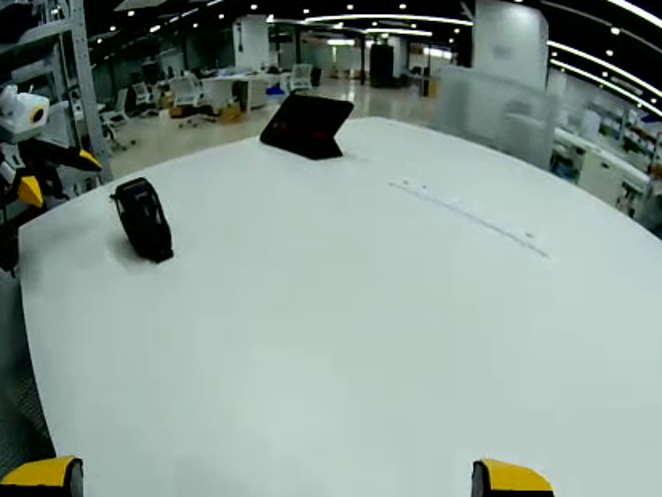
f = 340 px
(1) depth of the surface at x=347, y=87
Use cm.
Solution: About 531.5 cm.
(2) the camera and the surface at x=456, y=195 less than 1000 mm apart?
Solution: yes
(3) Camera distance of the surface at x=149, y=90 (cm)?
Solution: Roughly 482.9 cm.
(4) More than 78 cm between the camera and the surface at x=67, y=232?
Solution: no
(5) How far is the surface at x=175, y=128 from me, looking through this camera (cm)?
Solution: Its depth is about 385.5 cm.
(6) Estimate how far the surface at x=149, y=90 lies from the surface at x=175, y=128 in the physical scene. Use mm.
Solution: Looks like 1916 mm.
